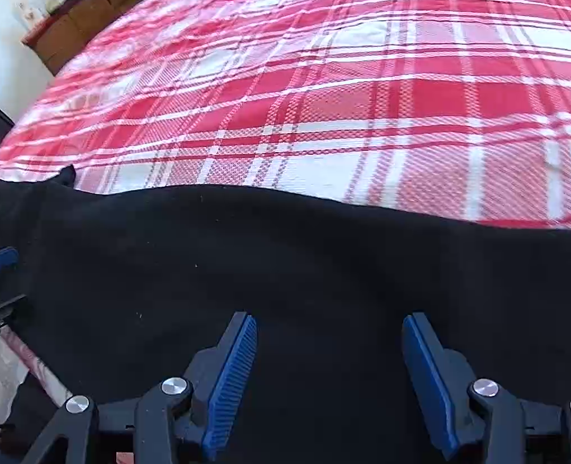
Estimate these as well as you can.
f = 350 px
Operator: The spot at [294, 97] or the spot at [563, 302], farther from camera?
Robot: Looks like the spot at [294, 97].
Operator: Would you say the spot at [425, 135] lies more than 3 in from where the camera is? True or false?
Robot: true
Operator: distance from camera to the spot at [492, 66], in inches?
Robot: Around 6.8 in.
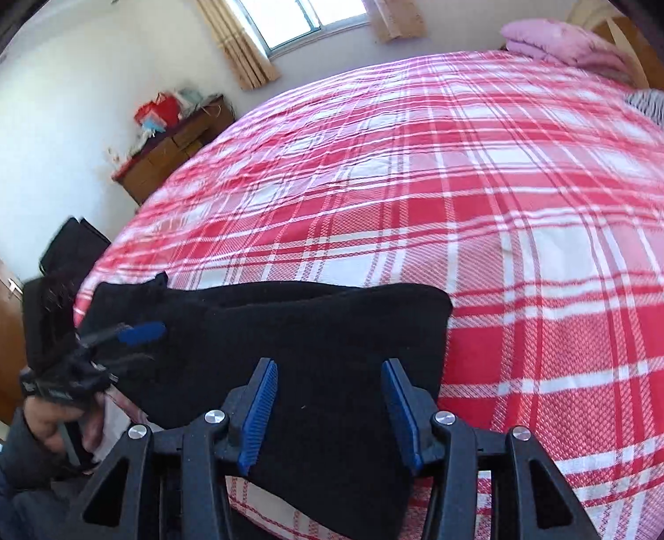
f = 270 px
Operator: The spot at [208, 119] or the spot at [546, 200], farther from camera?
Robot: Looks like the spot at [208, 119].
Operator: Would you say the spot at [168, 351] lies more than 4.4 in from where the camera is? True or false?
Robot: true
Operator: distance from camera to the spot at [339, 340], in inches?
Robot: Around 6.2 in.
